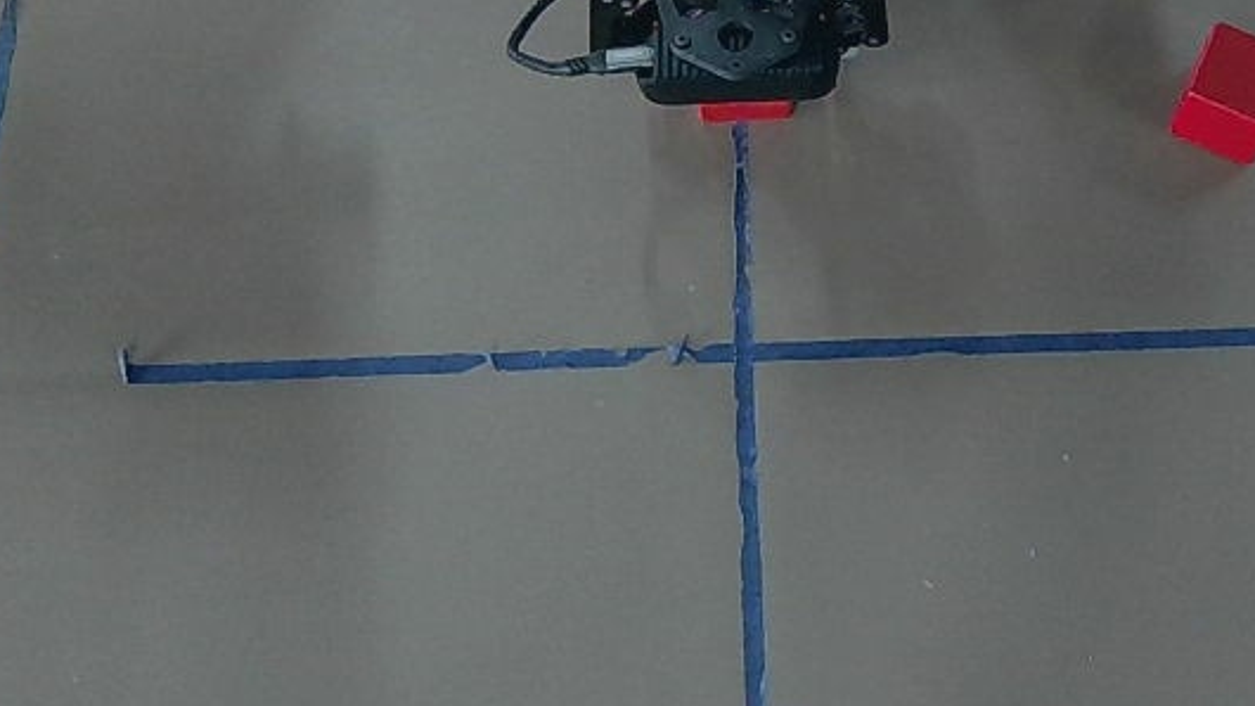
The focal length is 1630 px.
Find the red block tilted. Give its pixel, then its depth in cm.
(1232, 105), 84.9 cm
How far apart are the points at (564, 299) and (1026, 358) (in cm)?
24.0
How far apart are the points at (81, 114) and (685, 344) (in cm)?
35.1
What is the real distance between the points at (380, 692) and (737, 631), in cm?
16.7
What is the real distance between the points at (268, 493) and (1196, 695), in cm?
45.9
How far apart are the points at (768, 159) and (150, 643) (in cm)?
38.0
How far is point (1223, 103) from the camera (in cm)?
84.9
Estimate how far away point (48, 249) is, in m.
0.844
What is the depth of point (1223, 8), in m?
0.929
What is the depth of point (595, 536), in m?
0.796
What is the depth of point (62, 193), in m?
0.851
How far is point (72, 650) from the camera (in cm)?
76.3
